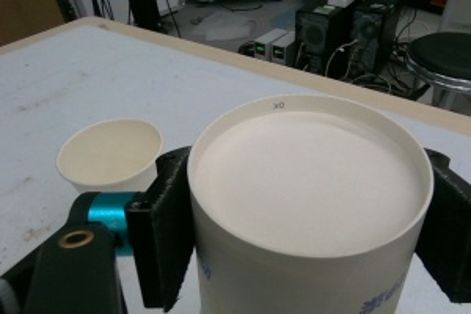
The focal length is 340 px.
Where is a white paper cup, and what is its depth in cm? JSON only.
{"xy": [311, 176], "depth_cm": 8.9}
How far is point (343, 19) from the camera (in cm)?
157.2
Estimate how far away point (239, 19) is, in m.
2.447
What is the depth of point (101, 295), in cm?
5.4
